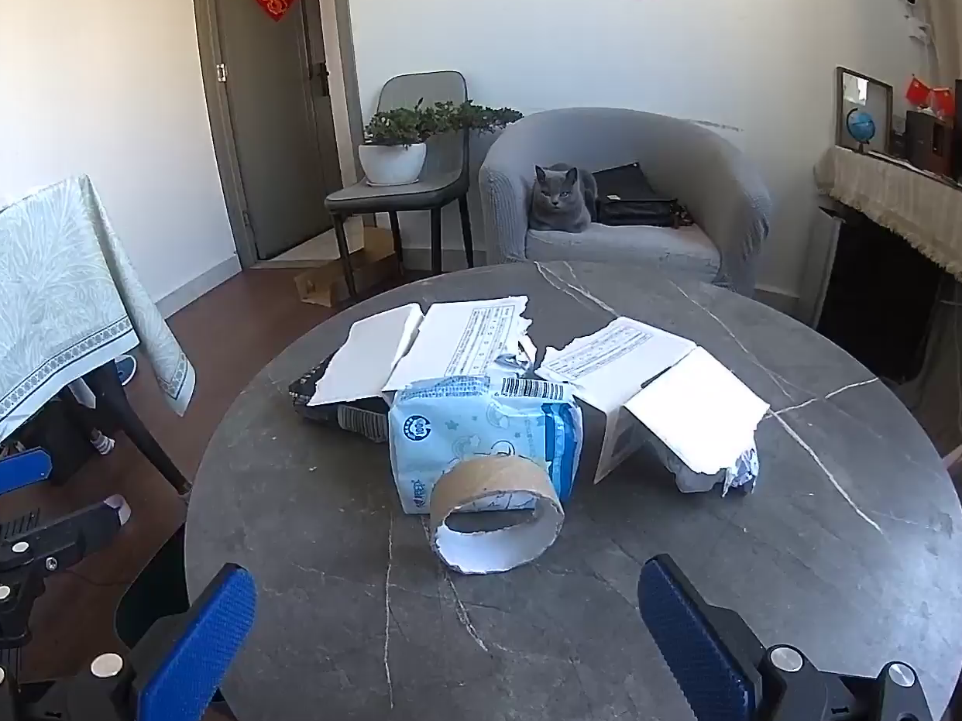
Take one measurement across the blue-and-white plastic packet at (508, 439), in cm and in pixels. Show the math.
Physical size ≈ 7.7 cm
Edges: (390, 449), (581, 433)
Size in pixels = sqrt((581 - 390)^2 + (449 - 433)^2) = 192 px
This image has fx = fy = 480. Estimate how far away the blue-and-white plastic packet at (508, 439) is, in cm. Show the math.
Distance from the camera = focal length * physical size / size in pixels = 480 * 7.7 / 192 = 19.2 cm
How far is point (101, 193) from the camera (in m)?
1.423
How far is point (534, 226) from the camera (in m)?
1.066
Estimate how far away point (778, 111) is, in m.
1.018
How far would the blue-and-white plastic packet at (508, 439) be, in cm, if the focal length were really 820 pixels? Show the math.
Distance from the camera = focal length * physical size / size in pixels = 820 * 7.7 / 192 = 32.9 cm
